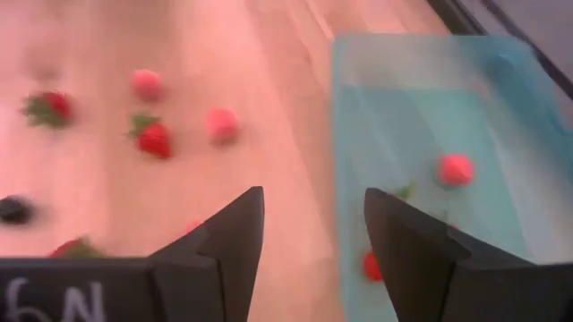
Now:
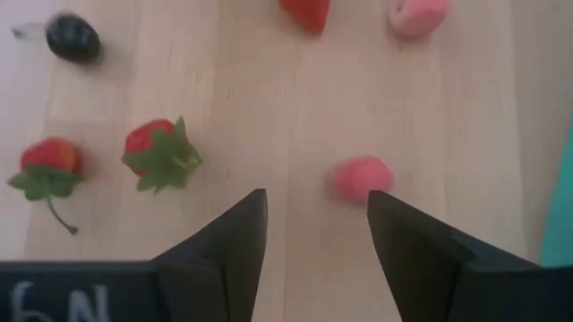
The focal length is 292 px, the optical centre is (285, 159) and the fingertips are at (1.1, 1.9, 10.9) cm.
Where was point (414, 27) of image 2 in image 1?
[222, 137]
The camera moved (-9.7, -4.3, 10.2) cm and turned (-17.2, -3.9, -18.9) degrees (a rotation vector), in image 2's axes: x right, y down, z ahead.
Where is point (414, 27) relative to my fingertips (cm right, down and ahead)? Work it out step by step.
In image 1: (222, 137)
Lens distortion: small
Without the rotation = (222, 137) rotated by (17.2, 3.9, 18.9) degrees = (264, 28)
Disparity in x = 264 - 414 = -150 px
Pixels from centre = 264 - 285 = -21 px
Depth = (focal length · move right - pixels from centre · move ahead) / disparity = (292 · (-9.7) - (-21) · 10.2) / (-150) = (-2832.4 - (-214.2)) / (-150) = -2618.2 / (-150) = 17.5 cm
Right of the camera = (x - centre x) · depth / focal length = (414 - 285) · 17.5 / 292 = 7.7 cm
Down from the camera = (y - centre y) · depth / focal length = (27 - 159) · 17.5 / 292 = -7.9 cm
Offset = (right, down, depth) - fingertips = (7.7, -7.9, 17.5) - (1.1, 1.9, 10.9) = (6.6, -9.8, 6.6) cm
Would the fingertips close on that exact spot? no
